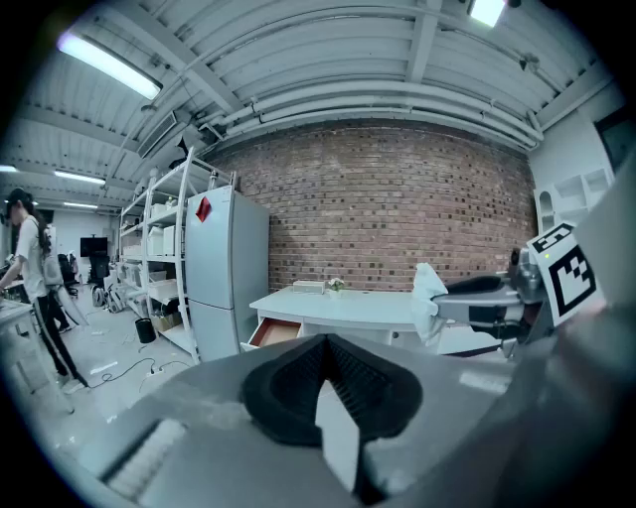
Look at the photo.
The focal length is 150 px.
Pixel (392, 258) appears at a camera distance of 123 centimeters.
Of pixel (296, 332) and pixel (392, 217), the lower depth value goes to pixel (296, 332).
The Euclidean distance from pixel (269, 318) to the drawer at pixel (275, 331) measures 10 centimeters.
